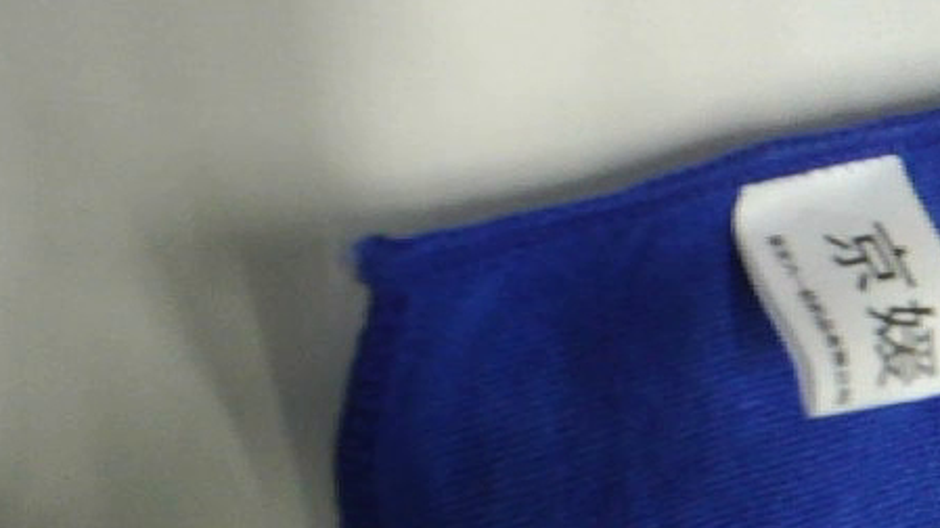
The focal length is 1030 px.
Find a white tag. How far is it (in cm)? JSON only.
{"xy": [844, 258], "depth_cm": 13.6}
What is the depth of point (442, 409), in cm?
13.5
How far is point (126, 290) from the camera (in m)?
0.127
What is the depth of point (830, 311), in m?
0.132
